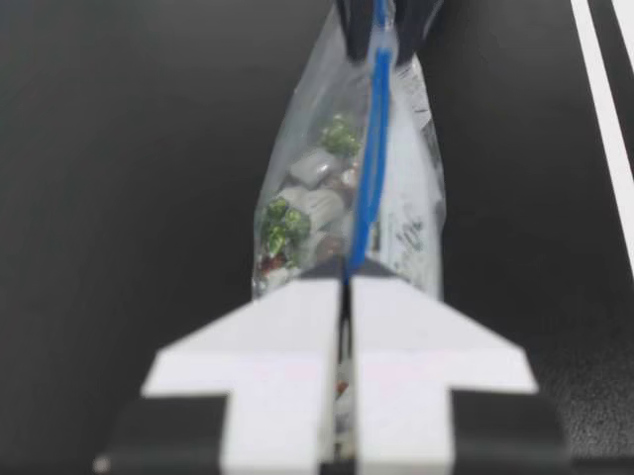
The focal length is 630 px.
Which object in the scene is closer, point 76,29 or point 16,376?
point 16,376

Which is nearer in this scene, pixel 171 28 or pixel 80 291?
pixel 80 291

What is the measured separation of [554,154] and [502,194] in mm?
46

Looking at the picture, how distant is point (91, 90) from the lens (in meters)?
0.391

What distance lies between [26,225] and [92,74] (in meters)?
0.115

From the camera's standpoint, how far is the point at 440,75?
41.3 cm

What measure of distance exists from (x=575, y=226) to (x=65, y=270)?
0.273 meters

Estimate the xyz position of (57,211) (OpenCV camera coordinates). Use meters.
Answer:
(-0.151, -0.012, 0.342)

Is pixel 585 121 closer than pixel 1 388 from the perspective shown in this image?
No

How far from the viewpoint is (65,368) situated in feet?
0.970

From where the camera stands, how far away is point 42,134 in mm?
371

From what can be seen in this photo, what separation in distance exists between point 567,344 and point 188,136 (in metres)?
0.237

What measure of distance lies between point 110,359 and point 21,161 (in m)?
0.139

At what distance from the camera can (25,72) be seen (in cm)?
39.8

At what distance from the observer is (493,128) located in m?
0.388

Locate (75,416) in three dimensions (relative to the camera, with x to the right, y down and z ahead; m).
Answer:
(-0.118, 0.083, 0.285)

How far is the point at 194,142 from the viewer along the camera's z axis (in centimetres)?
36.8

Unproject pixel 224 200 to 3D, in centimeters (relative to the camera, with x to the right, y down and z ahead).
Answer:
(-6.2, -1.9, 34.7)

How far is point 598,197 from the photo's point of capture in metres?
0.363

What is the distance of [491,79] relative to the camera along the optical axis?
0.410 metres

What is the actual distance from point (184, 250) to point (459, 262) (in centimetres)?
14.5
